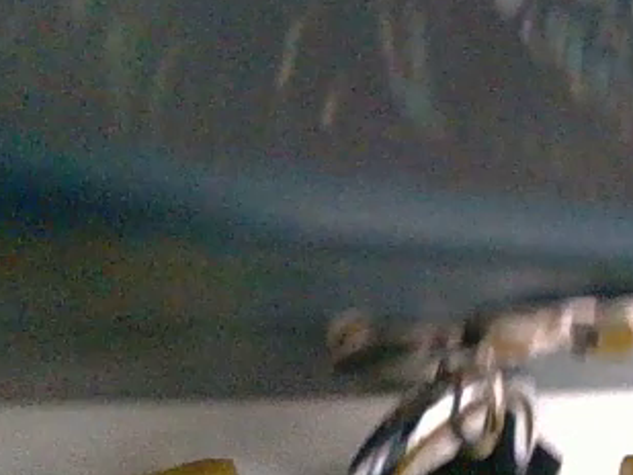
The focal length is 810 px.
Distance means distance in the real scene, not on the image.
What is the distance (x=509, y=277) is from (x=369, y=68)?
0.016m

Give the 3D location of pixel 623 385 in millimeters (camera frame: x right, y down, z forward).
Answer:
(50, 24, 127)

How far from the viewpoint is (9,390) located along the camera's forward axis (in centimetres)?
8.8

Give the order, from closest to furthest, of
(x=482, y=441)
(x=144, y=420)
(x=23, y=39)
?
1. (x=23, y=39)
2. (x=482, y=441)
3. (x=144, y=420)

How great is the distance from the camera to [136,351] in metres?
0.071

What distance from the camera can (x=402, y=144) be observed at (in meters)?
0.040

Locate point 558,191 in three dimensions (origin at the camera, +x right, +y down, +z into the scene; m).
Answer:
(0.013, -0.003, 0.043)

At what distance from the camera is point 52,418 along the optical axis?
3.93 inches

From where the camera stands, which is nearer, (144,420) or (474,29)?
(474,29)

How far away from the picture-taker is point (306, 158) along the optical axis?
0.038 meters

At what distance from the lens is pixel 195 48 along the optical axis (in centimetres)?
3.7

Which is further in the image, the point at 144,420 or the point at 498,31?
the point at 144,420

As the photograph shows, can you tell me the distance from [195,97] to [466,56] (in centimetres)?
1.5

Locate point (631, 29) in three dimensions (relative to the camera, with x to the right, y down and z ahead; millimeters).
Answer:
(20, -13, 49)

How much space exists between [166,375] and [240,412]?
0.027 meters

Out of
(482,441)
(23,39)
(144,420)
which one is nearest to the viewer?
(23,39)

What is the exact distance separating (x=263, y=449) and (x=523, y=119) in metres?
0.076

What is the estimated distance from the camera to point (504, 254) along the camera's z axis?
0.144 ft

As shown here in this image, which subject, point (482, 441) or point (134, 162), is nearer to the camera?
point (134, 162)

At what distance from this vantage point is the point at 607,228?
1.74 inches

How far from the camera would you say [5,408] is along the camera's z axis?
3.87 inches
